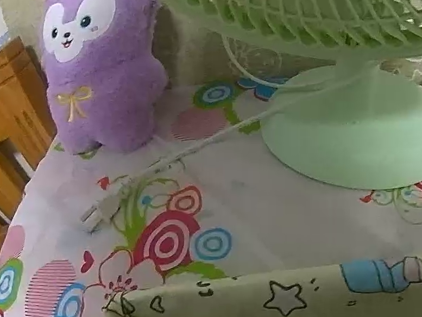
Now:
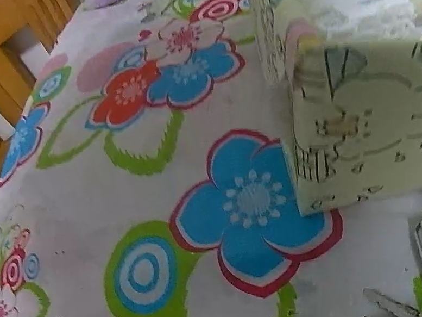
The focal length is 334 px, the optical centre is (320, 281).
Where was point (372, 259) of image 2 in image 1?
out of view
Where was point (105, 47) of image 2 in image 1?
[53, 254]
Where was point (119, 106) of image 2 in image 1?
out of view
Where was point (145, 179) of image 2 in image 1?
out of view
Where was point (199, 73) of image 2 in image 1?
out of view
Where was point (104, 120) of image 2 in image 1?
out of view
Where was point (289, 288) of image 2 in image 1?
out of view
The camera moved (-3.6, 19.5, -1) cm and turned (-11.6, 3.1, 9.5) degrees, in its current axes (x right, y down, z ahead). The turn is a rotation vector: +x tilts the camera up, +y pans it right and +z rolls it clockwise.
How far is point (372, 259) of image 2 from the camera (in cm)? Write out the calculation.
Same point in image 1: out of view, so can't triangulate
Estimated depth ~ 15.6 cm
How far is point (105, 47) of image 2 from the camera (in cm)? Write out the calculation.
Same point in image 1: (53, 254)
Lens distortion: too large to triangulate
Estimated depth ~ 20.6 cm
